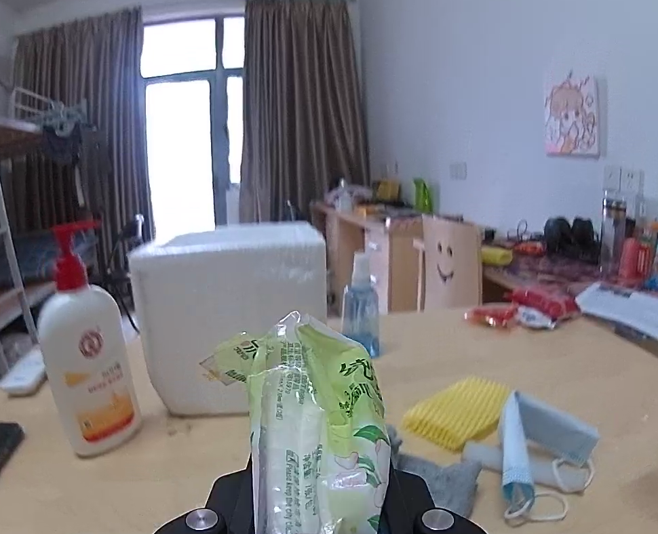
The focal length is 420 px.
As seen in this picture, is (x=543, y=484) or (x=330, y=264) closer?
(x=543, y=484)

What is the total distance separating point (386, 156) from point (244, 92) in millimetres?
1357

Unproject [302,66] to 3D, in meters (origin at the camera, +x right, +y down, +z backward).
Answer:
(-0.219, -1.812, -3.444)

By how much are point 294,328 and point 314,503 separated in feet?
0.163

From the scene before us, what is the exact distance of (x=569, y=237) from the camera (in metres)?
1.167

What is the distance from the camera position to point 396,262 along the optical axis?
5.902 ft

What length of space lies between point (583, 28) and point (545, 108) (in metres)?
0.396

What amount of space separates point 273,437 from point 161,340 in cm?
29.3

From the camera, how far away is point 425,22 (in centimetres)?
231.5

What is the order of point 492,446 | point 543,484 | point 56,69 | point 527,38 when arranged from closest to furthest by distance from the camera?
point 543,484, point 492,446, point 527,38, point 56,69

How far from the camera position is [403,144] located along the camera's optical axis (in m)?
2.912

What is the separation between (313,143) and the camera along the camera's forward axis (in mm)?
3589

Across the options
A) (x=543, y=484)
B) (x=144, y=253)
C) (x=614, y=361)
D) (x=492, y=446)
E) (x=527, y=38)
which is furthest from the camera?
(x=527, y=38)

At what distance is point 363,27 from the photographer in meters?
3.427

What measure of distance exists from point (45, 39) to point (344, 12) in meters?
2.814

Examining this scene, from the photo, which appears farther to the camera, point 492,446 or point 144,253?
point 144,253

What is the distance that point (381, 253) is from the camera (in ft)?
6.214

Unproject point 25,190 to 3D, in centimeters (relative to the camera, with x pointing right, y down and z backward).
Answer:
(-274.9, -82.2, -306.1)

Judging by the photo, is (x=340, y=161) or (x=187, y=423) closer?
(x=187, y=423)

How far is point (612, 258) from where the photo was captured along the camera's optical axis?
1.005m

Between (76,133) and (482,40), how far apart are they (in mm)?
2549

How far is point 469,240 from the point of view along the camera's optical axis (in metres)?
1.032

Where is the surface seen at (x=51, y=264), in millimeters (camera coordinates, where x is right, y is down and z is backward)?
(-1953, -90, -2499)
